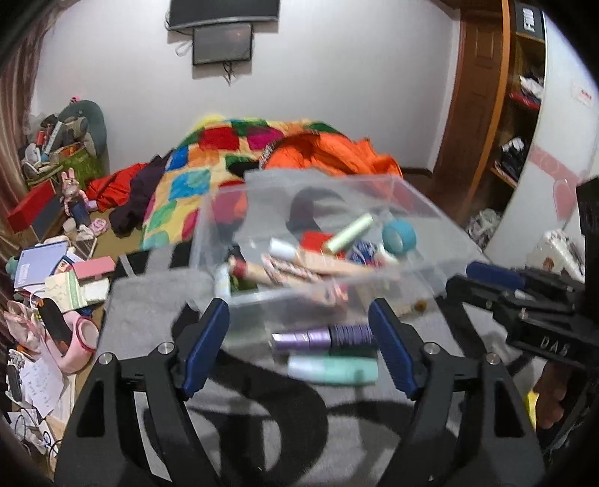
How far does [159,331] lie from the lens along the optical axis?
0.18 m

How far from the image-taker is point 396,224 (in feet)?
0.74

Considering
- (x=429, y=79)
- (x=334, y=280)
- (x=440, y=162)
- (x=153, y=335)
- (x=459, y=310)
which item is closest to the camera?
(x=334, y=280)

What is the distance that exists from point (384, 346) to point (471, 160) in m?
2.31

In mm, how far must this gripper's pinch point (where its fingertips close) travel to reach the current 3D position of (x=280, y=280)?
52

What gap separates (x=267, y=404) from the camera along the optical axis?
0.14 m

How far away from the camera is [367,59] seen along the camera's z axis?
134.5cm

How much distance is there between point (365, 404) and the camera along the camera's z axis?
14.0cm

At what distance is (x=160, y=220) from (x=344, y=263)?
1.570 feet

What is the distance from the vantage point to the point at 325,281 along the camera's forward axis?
0.498 ft

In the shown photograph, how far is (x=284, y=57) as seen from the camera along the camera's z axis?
4.084ft

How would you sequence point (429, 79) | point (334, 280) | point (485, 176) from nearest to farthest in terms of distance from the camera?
point (334, 280), point (485, 176), point (429, 79)

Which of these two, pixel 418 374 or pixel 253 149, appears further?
pixel 253 149

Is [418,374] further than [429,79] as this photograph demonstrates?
No

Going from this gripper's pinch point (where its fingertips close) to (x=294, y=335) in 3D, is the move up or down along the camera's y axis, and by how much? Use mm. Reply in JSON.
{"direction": "down", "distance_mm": 36}

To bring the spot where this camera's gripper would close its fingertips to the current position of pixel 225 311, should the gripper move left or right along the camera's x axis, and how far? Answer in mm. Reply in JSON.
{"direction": "left", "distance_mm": 38}

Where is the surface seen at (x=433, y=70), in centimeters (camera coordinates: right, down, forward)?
(127.5, -163.0, 145.6)

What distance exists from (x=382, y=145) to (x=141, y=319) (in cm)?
224.4

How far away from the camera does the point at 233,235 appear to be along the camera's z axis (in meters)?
0.29

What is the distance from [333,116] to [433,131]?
1.20 metres

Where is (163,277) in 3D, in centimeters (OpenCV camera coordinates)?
(-15.6, 4.1, 22.7)

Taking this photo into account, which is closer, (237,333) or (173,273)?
(237,333)

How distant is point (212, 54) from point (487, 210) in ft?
7.04

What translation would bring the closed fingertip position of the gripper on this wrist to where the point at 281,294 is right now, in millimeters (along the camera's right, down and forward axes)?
(-11, -1, 13)

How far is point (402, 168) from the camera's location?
2179mm

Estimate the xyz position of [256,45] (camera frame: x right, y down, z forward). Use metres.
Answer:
(-0.299, -1.344, 1.130)

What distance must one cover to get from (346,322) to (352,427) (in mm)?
96
